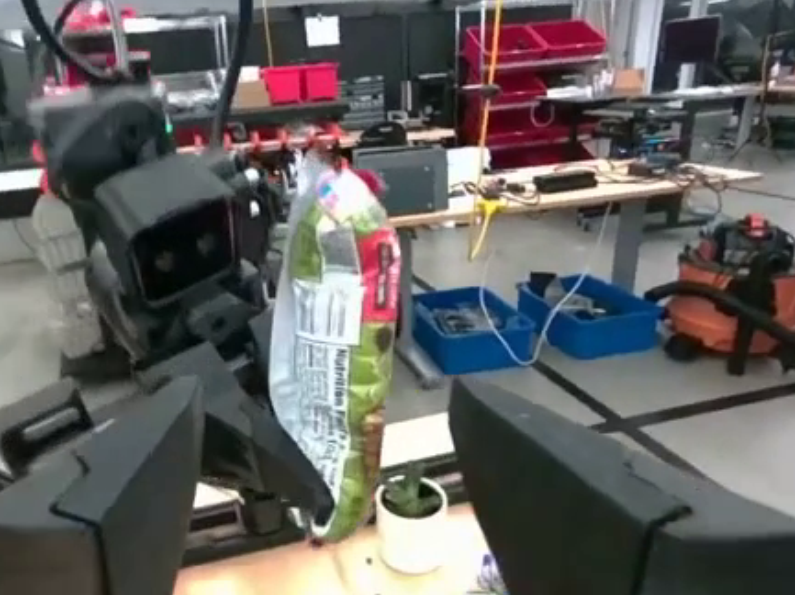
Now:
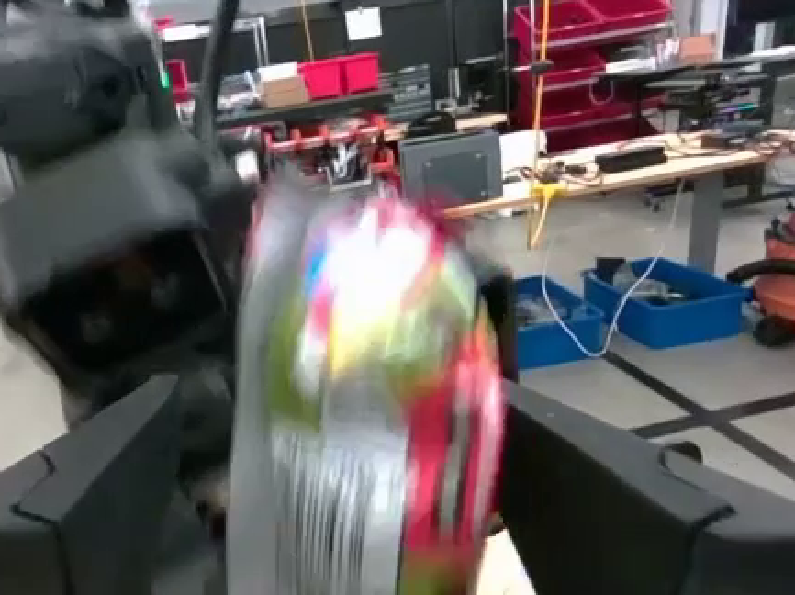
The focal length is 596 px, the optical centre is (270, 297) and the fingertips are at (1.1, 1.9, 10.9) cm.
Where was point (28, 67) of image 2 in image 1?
[81, 111]
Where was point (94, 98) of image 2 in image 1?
[122, 135]
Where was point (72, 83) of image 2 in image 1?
[107, 123]
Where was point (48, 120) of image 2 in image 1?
[94, 147]
